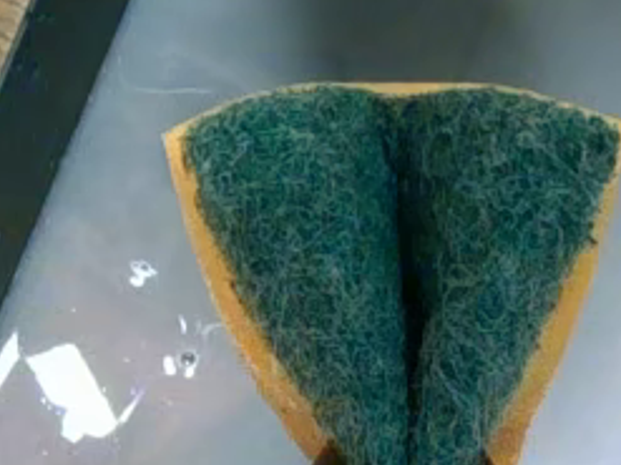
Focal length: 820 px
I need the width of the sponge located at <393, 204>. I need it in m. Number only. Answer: 0.045
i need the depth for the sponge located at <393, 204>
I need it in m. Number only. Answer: 0.097
